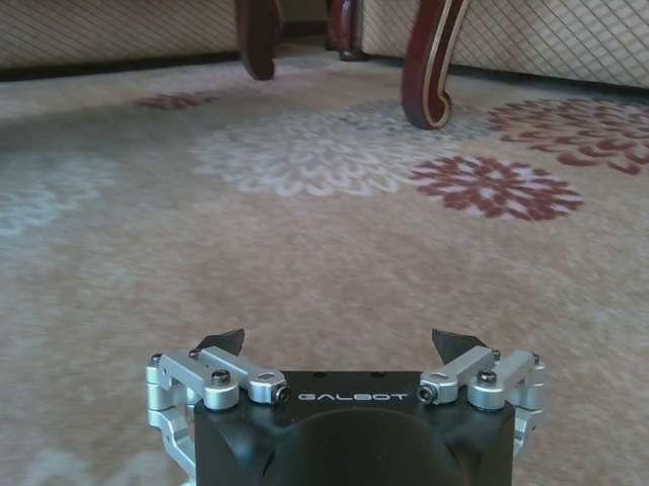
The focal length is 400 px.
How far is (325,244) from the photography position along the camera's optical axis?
0.401 m

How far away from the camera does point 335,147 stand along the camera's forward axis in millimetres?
649

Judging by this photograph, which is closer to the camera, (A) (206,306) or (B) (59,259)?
(A) (206,306)

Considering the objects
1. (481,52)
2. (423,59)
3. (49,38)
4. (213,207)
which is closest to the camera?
(213,207)

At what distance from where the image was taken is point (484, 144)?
66.0cm

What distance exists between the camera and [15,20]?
1152 millimetres

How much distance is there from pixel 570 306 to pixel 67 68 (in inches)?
62.77

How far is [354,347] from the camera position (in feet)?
0.929

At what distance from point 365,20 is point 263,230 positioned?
1.225m

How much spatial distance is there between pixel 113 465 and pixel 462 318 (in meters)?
0.251

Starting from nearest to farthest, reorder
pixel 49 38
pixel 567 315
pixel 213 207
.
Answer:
pixel 567 315 < pixel 213 207 < pixel 49 38

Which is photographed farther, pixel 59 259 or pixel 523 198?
pixel 523 198

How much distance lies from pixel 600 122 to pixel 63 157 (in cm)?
97.6

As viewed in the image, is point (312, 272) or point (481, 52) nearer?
point (312, 272)

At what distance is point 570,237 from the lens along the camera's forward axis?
1.340 feet

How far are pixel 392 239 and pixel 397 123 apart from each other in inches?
17.19

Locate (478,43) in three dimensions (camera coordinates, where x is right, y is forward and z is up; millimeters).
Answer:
(422, 1049, 540)

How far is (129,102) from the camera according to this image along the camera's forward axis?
37.05 inches

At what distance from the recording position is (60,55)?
1248mm

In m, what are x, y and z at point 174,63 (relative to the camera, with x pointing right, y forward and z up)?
(-0.540, 1.464, 0.677)

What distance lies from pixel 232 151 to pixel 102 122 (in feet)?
1.143

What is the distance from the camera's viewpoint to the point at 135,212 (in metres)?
0.461

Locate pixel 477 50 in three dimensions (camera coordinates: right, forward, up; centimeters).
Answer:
(42.3, 105.8, 52.6)
